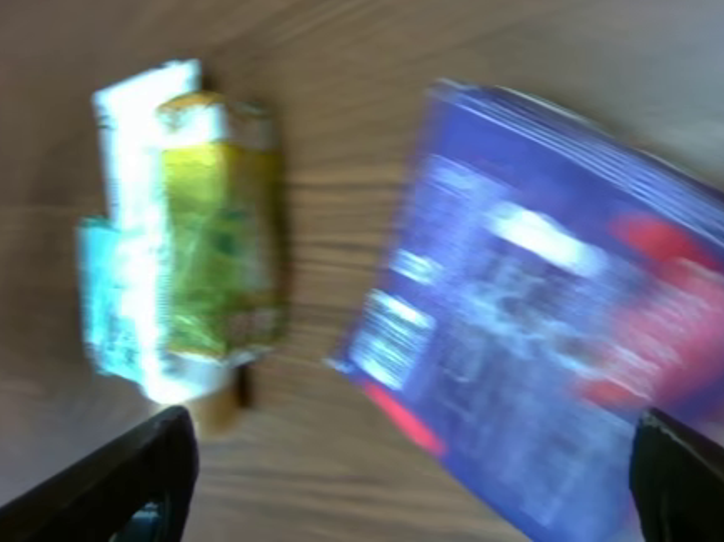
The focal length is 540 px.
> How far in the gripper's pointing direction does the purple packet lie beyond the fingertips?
Approximately 6.4 centimetres.
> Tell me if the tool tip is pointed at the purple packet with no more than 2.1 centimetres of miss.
No
